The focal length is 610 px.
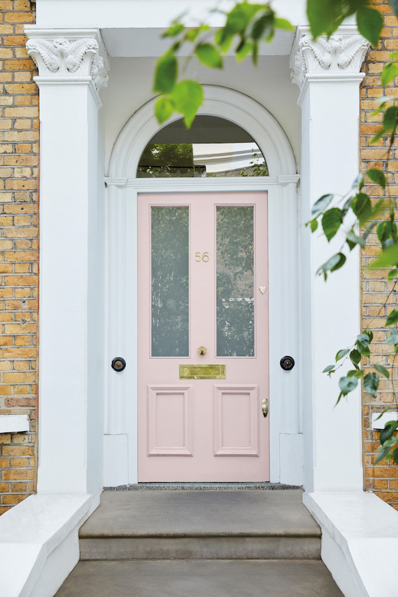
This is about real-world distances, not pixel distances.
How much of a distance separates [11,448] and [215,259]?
1.92m

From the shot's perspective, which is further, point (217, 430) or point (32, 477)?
point (217, 430)

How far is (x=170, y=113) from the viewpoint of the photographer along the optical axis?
0.68 meters

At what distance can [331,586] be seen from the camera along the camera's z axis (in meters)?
3.00

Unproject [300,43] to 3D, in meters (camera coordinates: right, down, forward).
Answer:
(0.60, -1.52, 3.62)

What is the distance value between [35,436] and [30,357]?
47 cm

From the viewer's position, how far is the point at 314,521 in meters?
3.48

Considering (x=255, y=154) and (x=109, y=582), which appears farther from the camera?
(x=255, y=154)

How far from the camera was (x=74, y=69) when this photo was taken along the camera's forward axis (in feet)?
12.1

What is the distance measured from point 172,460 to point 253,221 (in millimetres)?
1858

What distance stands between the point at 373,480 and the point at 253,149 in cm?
250

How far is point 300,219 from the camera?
14.5ft

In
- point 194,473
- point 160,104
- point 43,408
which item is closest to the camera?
point 160,104

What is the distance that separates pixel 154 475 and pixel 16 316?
1561 millimetres

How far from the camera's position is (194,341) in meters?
4.44

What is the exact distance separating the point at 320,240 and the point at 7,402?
2120 mm

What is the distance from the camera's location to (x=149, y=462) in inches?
173

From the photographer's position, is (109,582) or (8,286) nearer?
(109,582)

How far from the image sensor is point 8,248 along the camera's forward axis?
3.74 m

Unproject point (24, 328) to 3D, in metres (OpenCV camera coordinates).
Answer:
(-1.07, 0.18, 3.71)

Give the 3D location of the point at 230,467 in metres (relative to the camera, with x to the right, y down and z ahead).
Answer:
(0.23, 1.22, 4.38)

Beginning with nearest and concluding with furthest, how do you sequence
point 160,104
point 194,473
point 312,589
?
point 160,104 < point 312,589 < point 194,473

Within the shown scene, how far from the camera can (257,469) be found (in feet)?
14.4
